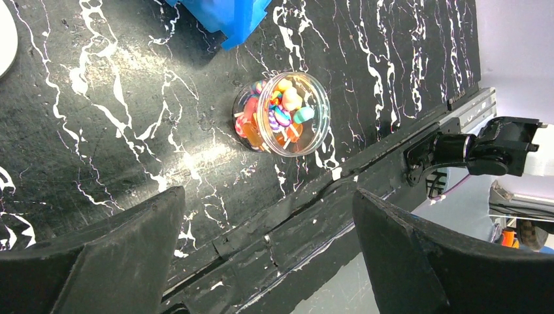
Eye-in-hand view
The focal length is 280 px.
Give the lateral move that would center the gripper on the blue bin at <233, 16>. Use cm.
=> Left by 2.9 centimetres.
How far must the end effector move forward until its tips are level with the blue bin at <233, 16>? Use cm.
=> About 15.2 centimetres.
